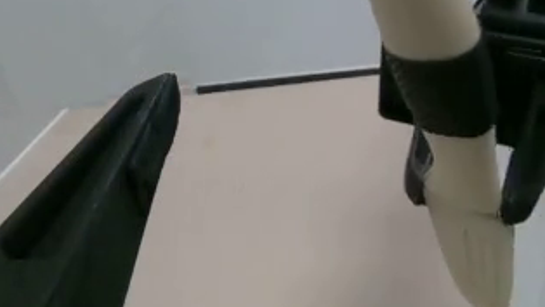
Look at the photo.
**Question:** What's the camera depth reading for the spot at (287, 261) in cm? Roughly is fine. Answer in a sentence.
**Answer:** In camera coordinates, the spot at (287, 261) has a depth of 55 centimeters.

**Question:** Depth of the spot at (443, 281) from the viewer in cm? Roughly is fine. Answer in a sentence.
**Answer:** From where the picture was taken, the spot at (443, 281) is about 47 centimeters away.

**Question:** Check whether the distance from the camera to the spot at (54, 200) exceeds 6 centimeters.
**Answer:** yep

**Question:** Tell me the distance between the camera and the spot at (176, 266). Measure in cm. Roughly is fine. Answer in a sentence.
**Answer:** The range from the camera to the spot at (176, 266) is 58 centimeters.

